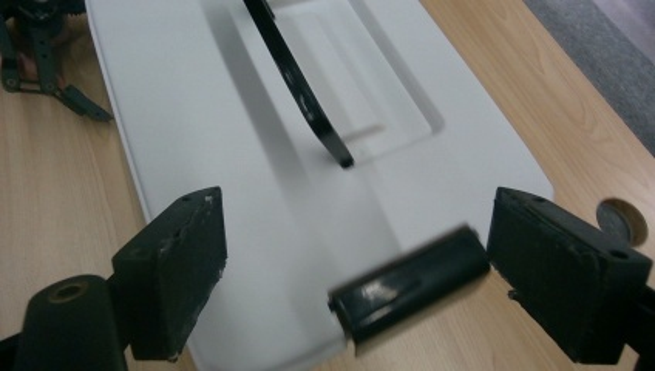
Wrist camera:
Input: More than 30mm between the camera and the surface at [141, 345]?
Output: Yep
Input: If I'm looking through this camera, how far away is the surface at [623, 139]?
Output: About 345mm.
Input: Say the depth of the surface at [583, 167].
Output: The surface at [583, 167] sits about 329mm away.
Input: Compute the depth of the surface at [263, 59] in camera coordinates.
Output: Somewhere near 267mm.
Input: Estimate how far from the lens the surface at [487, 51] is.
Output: I'd say 377mm.
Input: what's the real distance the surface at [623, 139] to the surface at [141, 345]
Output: Approximately 449mm.
